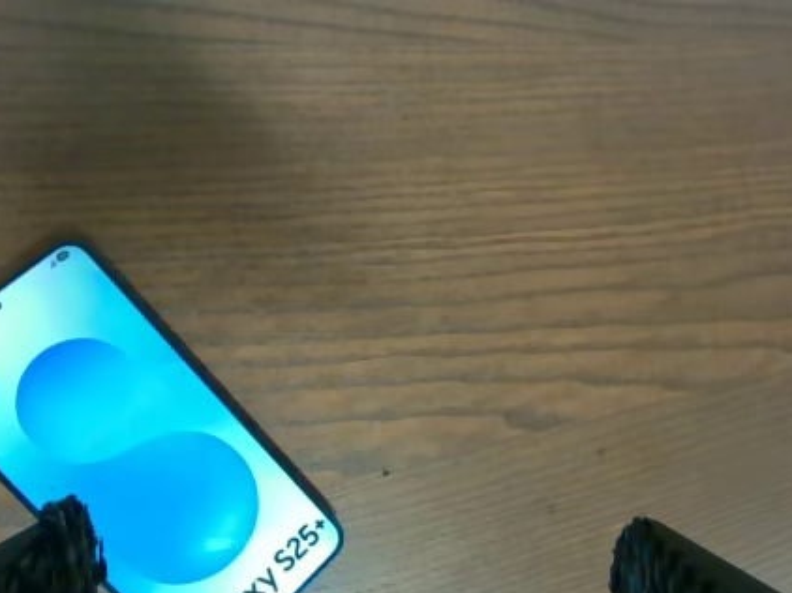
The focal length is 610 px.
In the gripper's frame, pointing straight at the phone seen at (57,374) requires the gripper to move down.
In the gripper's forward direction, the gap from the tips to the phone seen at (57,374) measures 120 mm.
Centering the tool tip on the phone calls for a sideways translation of 107 mm to the left.
